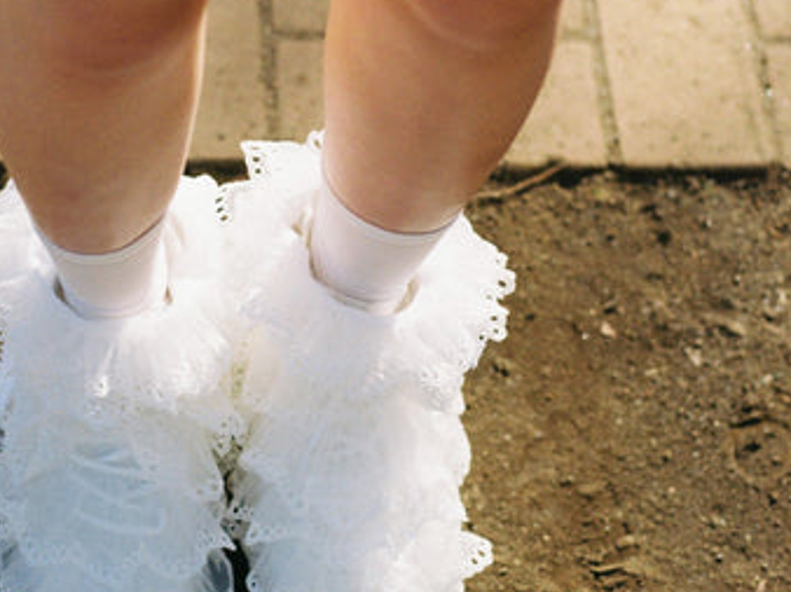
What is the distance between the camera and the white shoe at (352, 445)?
It's 99.9 cm away.
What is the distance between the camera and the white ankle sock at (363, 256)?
It's 94.4 cm away.
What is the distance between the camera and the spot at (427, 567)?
It's 106.7 cm away.
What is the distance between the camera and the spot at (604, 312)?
It's 123.6 cm away.
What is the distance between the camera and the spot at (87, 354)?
It's 94.6 cm away.
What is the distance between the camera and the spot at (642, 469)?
It's 118.5 cm away.
